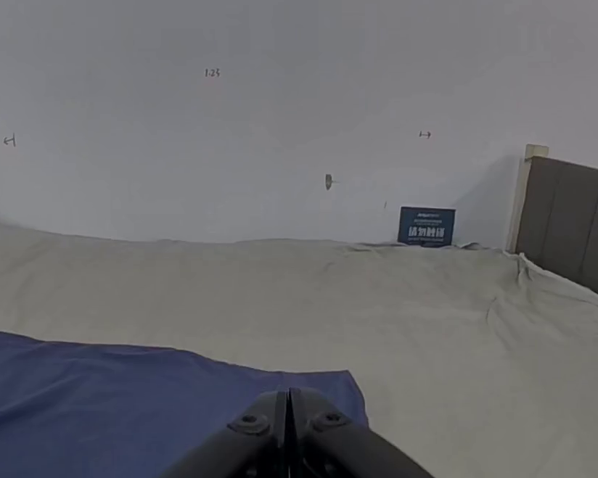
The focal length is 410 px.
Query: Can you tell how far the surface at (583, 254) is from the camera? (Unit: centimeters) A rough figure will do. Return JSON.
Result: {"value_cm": 80}
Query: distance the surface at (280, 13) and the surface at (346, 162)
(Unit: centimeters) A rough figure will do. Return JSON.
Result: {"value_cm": 45}
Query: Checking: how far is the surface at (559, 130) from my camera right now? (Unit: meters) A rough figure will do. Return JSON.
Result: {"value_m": 1.14}
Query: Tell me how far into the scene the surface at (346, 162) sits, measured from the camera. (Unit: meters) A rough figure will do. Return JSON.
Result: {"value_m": 1.13}
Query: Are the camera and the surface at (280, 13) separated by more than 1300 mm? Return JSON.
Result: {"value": false}
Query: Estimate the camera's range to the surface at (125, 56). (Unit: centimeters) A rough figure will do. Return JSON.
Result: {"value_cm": 99}
